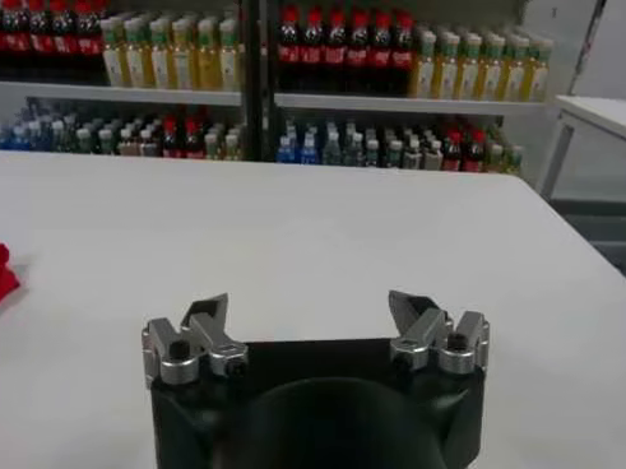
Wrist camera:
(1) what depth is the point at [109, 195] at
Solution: about 516mm
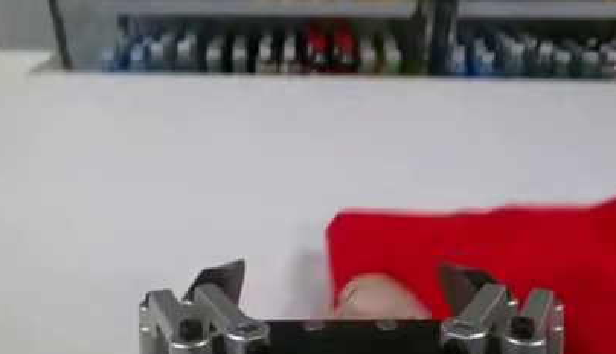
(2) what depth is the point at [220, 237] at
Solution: about 340mm
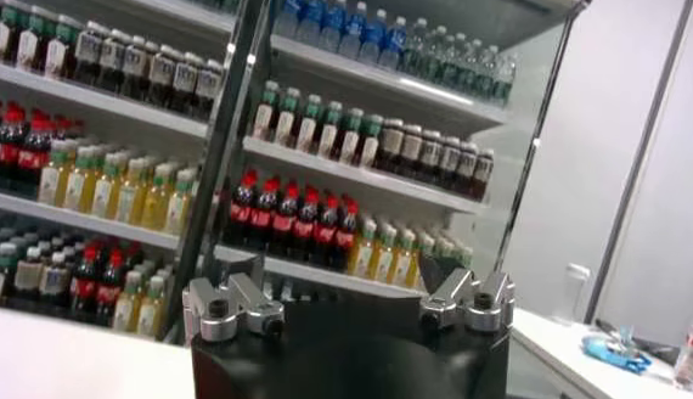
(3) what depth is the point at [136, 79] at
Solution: about 1209mm
